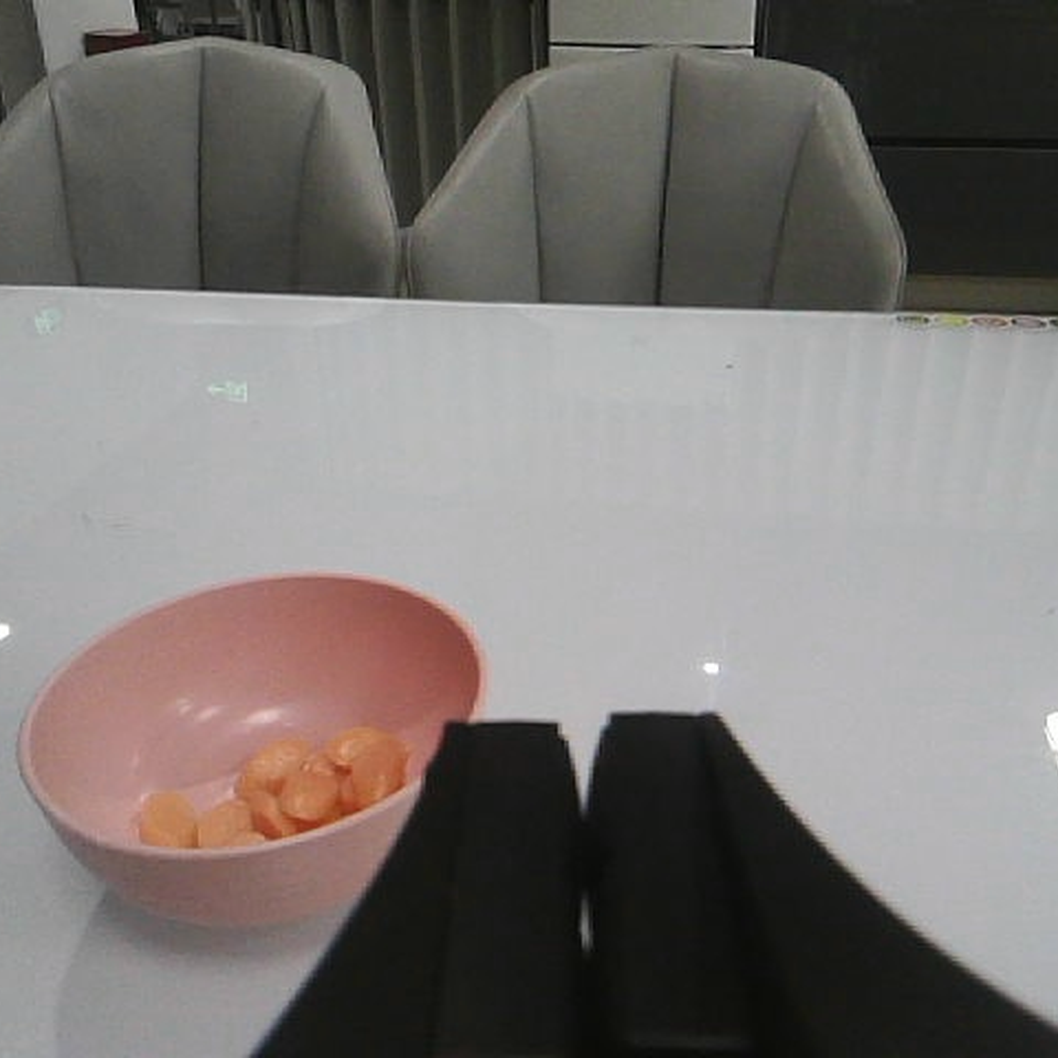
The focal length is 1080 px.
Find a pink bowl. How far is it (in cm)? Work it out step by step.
Pixel: (223, 671)
Edge pixels: (131, 901), (336, 577)
Size in the image = sqrt((336 - 131)^2 + (901 - 577)^2) = 383 px
Real size: about 12.8 cm
Depth = focal length * real size / size in the image = 1080 * 12.8 / 383 = 36.1 cm
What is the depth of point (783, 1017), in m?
0.072
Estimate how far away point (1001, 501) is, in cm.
55.7
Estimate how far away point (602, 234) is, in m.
1.082
